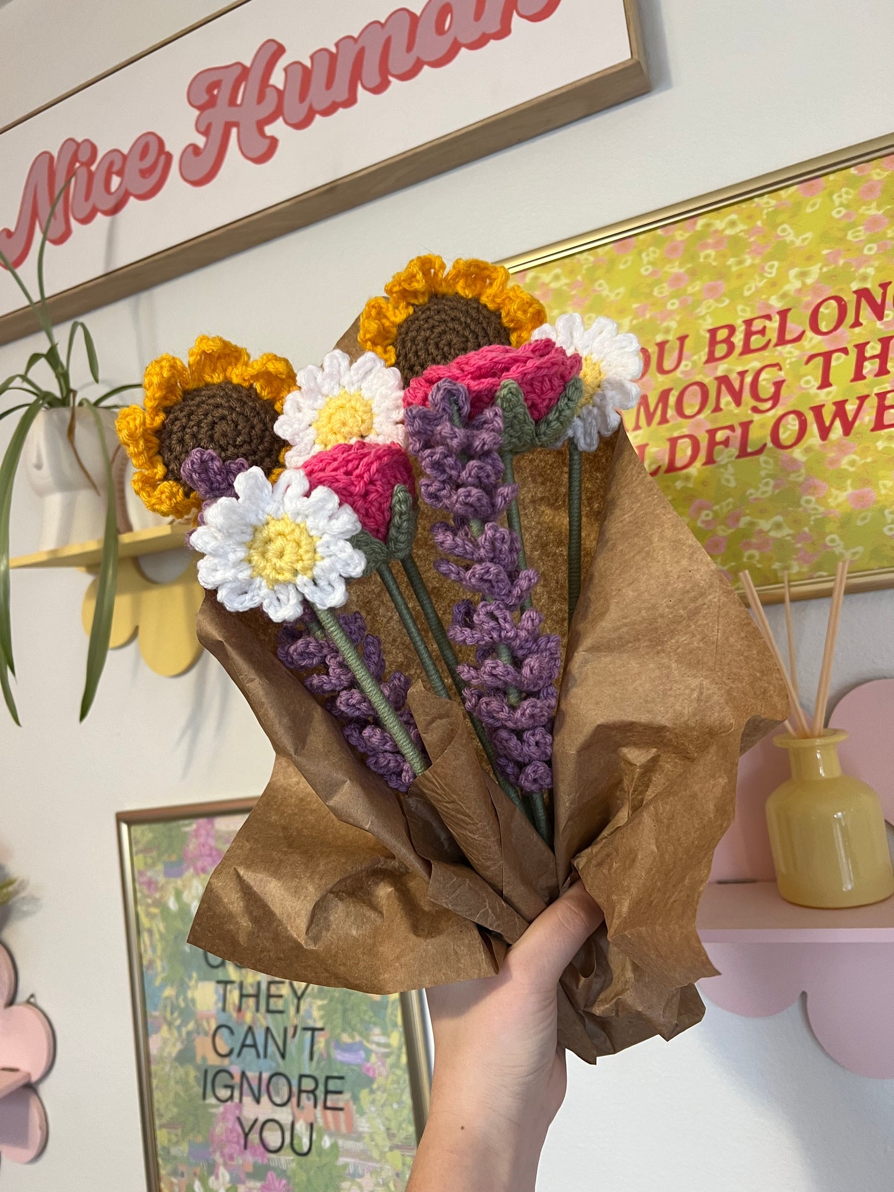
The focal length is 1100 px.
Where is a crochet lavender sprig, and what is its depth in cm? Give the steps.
Position in the image: (494, 579)
Edge pixels: (440, 383), (536, 808)
Size in the image = √((536 - 440)² + (808 - 383)²) = 436 px
Physical size ≈ 20.9 cm
Depth = focal length · physical size / size in the image = 1100 · 20.9 / 436 = 52.7 cm
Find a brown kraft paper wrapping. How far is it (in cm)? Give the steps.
Position in the image: (476, 844)
Edge pixels: (213, 954), (771, 663)
Size in the image = √((771 - 213)² + (954 - 663)²) = 629 px
Physical size ≈ 31.7 cm
Depth = focal length · physical size / size in the image = 1100 · 31.7 / 629 = 55.4 cm
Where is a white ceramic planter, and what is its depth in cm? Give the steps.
Position in the image: (68, 475)
Edge pixels: (67, 545), (69, 410)
Size in the image = √((69 - 67)² + (545 - 410)²) = 135 px
Physical size ≈ 12.4 cm
Depth = focal length · physical size / size in the image = 1100 · 12.4 / 135 = 101.0 cm
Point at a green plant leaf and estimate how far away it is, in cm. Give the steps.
Position in the image: (104, 584)
Edge pixels: (82, 718), (97, 412)
Size in the image = √((97 - 82)² + (718 - 412)²) = 306 px
Physical size ≈ 24.9 cm
Depth = focal length · physical size / size in the image = 1100 · 24.9 / 306 = 89.5 cm
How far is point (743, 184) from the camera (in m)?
0.795
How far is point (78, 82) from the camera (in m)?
1.114
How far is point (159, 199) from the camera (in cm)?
103.6
